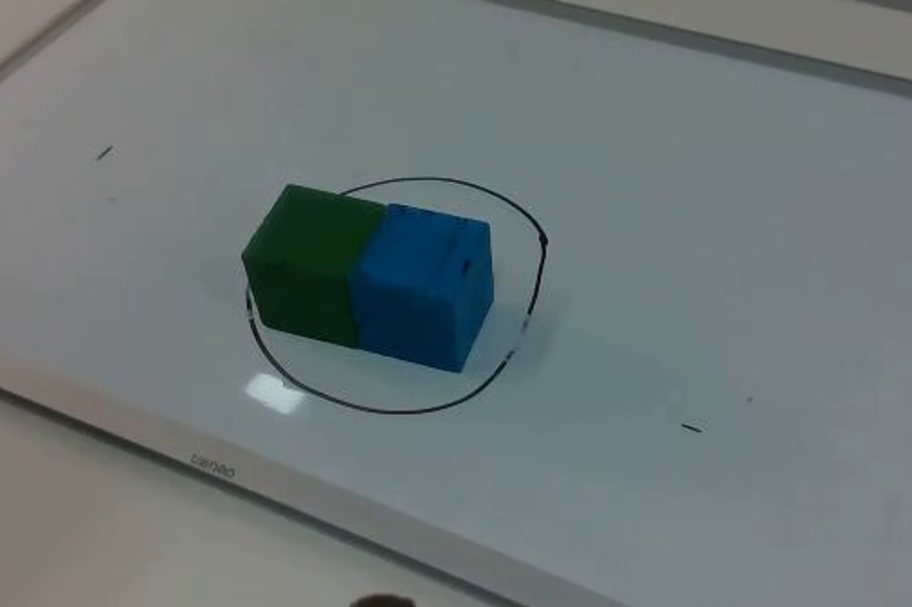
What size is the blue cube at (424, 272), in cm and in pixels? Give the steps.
Actual size: about 6.7 cm
Edges: (403, 359), (440, 212)
Size in pixels = sqrt((440 - 403)^2 + (359 - 212)^2) = 152 px
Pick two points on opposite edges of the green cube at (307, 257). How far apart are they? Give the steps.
Actual size: about 6.5 cm
Edges: (292, 332), (322, 191)
Size in pixels = sqrt((322 - 292)^2 + (332 - 191)^2) = 144 px
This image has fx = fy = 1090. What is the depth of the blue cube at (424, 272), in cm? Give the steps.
Distance = focal length * actual size / size in pixels = 1090 * 6.7 / 152 = 48.0 cm
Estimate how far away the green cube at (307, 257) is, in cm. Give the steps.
Distance = focal length * actual size / size in pixels = 1090 * 6.5 / 144 = 49.2 cm
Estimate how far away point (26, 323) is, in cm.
52.3
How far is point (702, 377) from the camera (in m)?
0.484
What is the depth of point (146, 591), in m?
0.431
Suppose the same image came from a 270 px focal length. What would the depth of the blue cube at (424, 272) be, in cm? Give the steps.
Distance = focal length * actual size / size in pixels = 270 * 6.7 / 152 = 11.9 cm
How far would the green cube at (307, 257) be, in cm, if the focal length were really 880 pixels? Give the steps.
Distance = focal length * actual size / size in pixels = 880 * 6.5 / 144 = 39.7 cm
